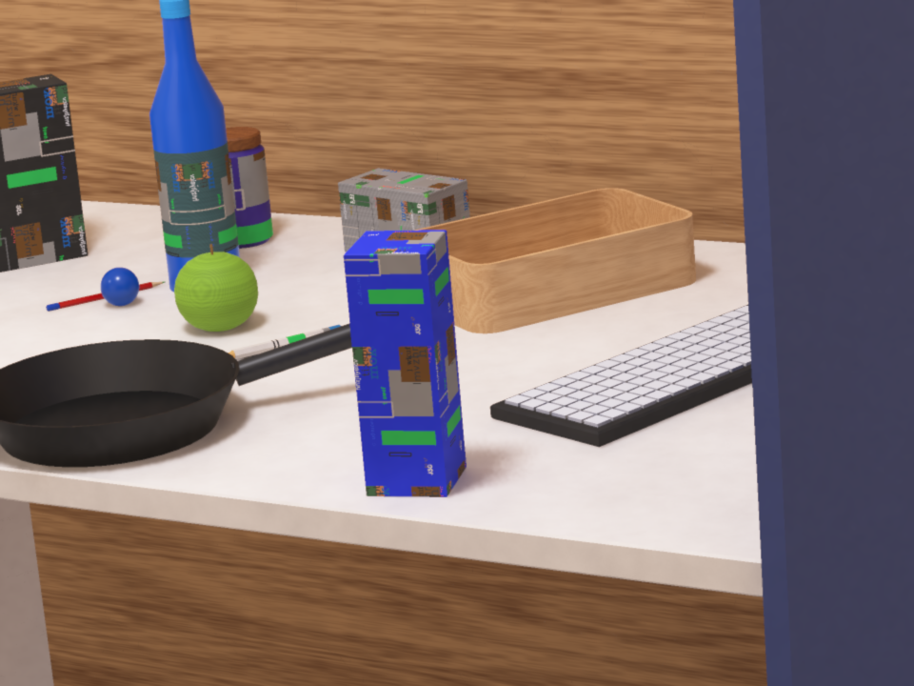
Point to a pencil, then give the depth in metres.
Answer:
(92, 297), 2.847 metres

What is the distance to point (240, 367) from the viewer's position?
2.462 metres

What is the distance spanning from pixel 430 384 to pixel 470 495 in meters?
0.100

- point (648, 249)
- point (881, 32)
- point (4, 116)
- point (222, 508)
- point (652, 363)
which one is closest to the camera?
point (881, 32)

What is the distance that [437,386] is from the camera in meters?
2.198

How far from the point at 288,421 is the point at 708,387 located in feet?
1.219

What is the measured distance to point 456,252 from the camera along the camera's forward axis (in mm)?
2781

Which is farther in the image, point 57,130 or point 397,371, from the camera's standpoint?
point 57,130

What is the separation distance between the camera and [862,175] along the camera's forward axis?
6.909 feet

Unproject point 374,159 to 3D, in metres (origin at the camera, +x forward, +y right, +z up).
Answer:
(3.049, -0.091, 0.202)

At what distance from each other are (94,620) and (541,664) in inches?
24.79

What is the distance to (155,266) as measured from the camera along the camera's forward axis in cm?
296.1

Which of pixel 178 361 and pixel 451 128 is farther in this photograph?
pixel 451 128

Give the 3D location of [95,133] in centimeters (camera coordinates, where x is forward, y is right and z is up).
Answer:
(322.3, -42.2, 24.4)

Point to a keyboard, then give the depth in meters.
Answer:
[639, 384], 2.405 meters

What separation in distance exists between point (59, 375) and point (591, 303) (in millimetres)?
522

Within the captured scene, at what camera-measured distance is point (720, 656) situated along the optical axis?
9.950ft

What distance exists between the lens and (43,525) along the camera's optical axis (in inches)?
135.80

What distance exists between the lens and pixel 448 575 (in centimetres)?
317.4
